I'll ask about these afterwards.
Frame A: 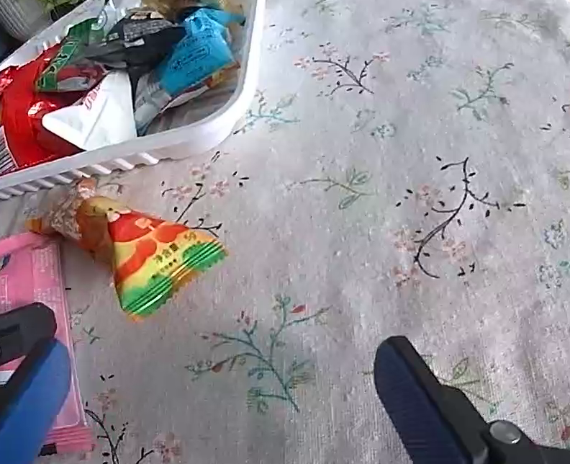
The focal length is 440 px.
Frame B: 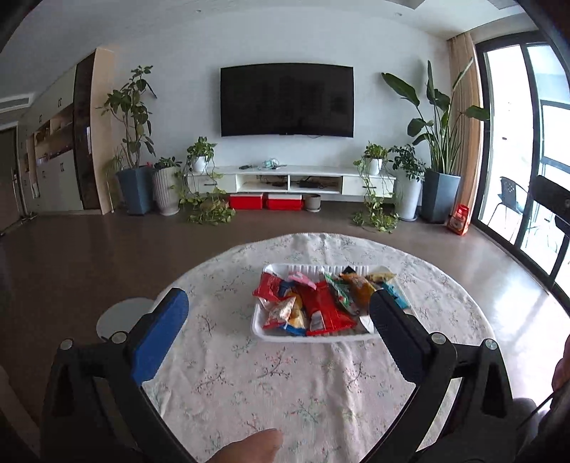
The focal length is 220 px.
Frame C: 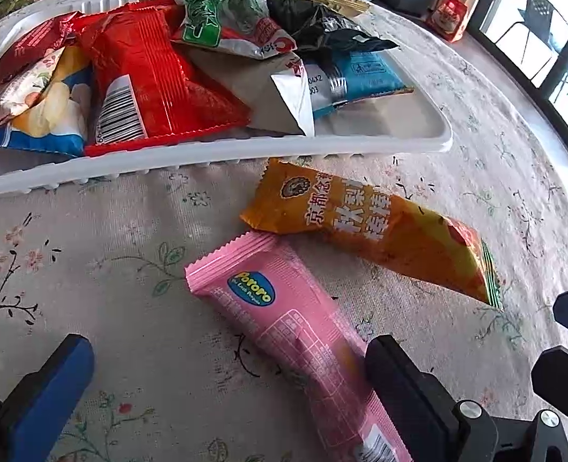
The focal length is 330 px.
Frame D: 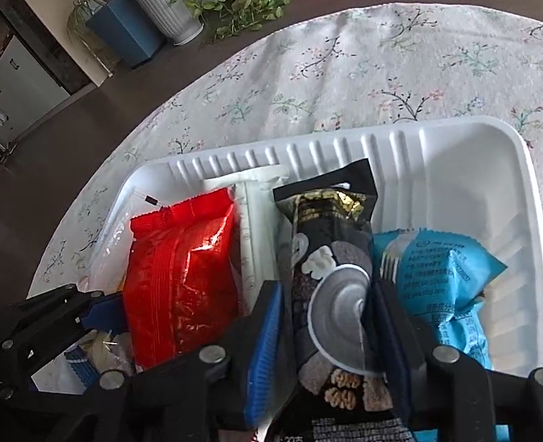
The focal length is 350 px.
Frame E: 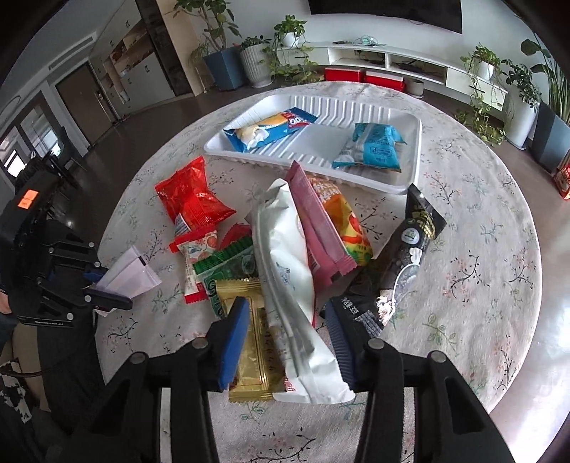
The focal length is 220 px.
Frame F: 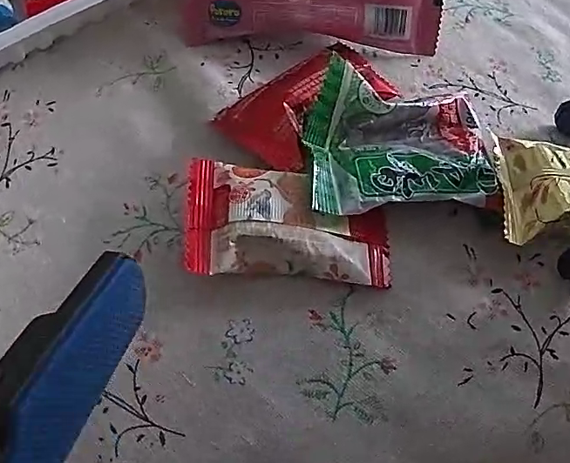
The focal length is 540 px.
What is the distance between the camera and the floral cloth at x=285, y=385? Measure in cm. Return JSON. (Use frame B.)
{"result_cm": 24.7}
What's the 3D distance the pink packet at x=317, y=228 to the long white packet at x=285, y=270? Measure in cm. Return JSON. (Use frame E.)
{"result_cm": 4.7}
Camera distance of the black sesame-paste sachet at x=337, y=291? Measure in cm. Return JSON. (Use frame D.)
{"result_cm": 9.6}
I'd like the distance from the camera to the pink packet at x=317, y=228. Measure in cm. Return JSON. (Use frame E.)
{"result_cm": 16.2}
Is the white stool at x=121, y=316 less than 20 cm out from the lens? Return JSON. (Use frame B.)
{"result": false}
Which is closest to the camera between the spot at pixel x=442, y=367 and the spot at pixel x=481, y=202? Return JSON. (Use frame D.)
{"result": "spot at pixel x=442, y=367"}
